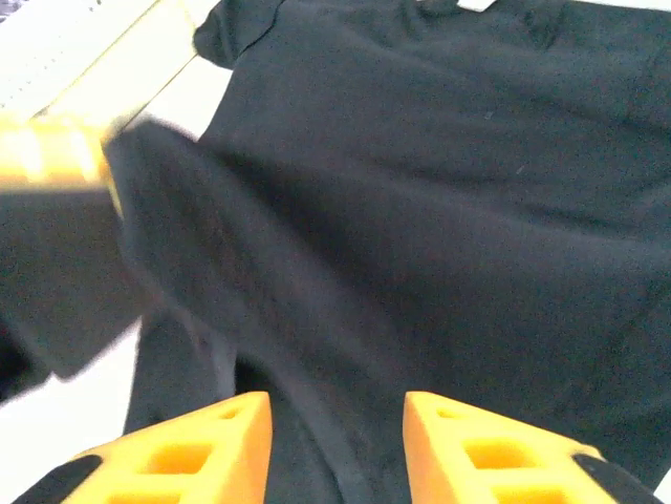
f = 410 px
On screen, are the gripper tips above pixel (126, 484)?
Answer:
Yes.
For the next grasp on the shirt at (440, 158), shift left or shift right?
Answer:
Right.
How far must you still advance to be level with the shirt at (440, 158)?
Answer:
Approximately 11.5 in.
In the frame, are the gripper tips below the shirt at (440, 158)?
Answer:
Yes.
